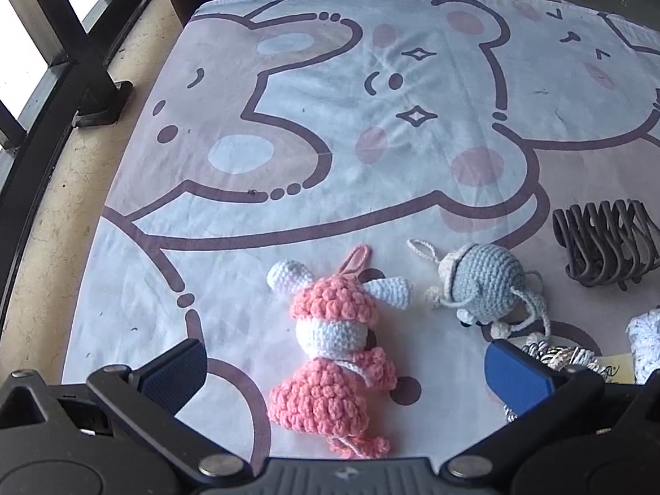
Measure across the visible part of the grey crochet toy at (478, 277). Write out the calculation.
Physical span ≈ 4.8 cm
Endpoints: (476, 323), (481, 244)
Span in pixels = √((481 − 476)² + (323 − 244)²) = 79 px
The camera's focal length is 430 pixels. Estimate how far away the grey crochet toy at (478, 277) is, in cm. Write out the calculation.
Depth = focal length × physical span ÷ span in pixels = 430 × 4.8 ÷ 79 = 26.1 cm
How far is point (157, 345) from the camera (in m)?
0.25
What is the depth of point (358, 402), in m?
0.22
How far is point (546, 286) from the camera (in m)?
0.28
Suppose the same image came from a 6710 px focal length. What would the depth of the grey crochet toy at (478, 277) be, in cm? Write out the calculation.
Depth = focal length × physical span ÷ span in pixels = 6710 × 4.8 ÷ 79 = 407.7 cm
